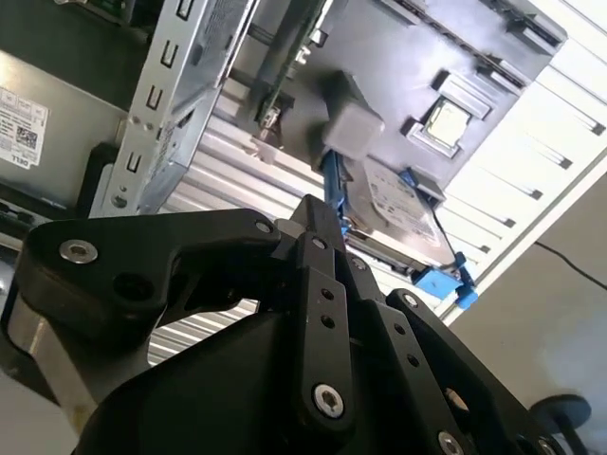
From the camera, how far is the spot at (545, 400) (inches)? roughly 74.2 inches
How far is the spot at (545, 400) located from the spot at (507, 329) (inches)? roughly 25.9 inches
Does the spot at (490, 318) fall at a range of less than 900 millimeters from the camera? no
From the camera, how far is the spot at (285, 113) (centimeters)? roughly 33.7 centimeters
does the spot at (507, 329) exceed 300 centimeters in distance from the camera no
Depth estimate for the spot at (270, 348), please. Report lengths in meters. roughly 0.078 meters
